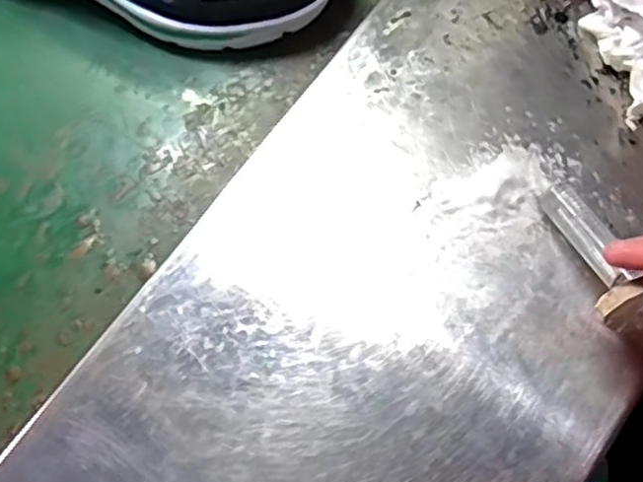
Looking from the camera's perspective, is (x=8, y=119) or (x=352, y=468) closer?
(x=352, y=468)

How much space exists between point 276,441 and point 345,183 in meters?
0.138

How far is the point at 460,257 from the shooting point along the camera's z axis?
0.335m

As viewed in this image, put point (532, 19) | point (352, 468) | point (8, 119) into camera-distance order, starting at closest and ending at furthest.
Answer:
point (352, 468), point (532, 19), point (8, 119)

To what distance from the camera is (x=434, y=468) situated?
0.303m

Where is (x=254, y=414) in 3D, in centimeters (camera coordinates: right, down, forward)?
(-3.1, 8.4, 32.0)

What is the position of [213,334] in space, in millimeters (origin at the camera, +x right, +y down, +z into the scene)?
(-51, 47, 336)

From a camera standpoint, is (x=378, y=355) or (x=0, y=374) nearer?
(x=378, y=355)

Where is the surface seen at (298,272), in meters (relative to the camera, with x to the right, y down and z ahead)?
(-0.010, 0.017, 0.345)

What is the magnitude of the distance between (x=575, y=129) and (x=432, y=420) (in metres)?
0.178

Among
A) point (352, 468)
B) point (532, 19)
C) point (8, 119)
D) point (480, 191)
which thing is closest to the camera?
point (352, 468)

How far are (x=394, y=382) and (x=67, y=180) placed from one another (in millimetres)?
219

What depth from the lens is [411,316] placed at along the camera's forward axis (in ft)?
1.079

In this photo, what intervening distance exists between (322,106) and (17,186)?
176 millimetres

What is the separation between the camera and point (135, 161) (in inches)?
15.93

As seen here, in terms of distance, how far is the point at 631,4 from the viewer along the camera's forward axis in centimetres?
34.2

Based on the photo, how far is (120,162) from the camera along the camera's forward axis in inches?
15.95

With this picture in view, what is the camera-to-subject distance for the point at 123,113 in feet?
1.357

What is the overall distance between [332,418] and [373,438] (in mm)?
22

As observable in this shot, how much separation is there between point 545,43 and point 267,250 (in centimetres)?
19.5

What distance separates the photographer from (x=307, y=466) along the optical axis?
0.310 m

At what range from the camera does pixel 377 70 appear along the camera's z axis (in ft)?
1.231

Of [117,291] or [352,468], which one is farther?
[117,291]
